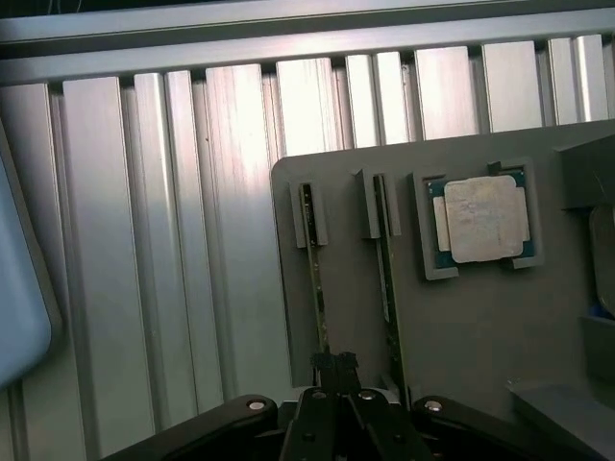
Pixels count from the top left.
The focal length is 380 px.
(1) the square silver processor how wide
Solution: 0.04 metres
(2) Let me know the depth of the square silver processor.
Solution: 0.20 metres
(3) how far away is the square silver processor at pixel column 483, row 219 from the grey holder at pixel column 461, row 327
Solution: 0.06 metres
